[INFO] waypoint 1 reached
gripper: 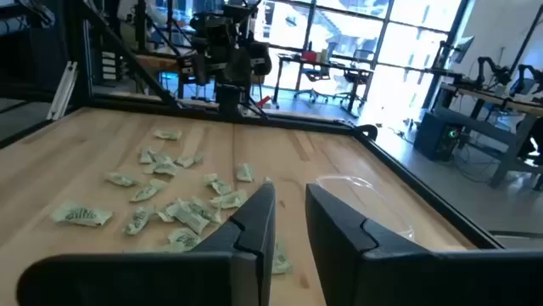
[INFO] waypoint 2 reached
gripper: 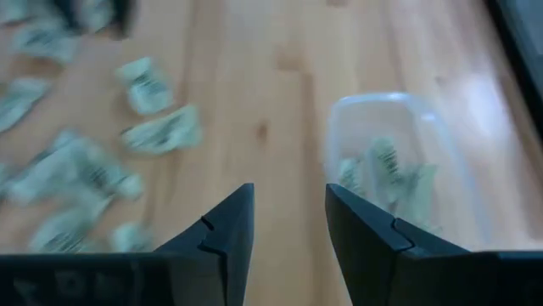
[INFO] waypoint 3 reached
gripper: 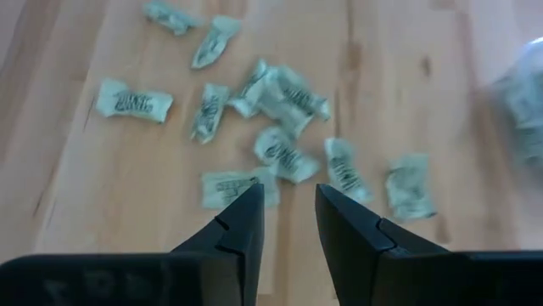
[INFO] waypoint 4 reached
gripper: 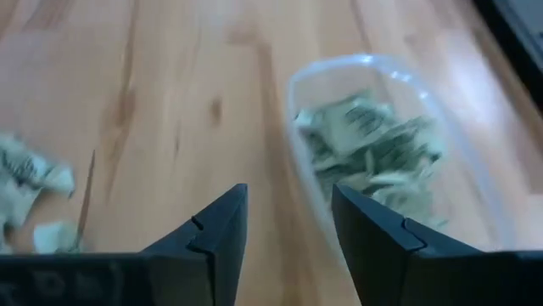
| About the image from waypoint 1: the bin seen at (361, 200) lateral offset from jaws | right by 5.7in |
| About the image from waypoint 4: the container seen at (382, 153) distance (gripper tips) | 2.9in |
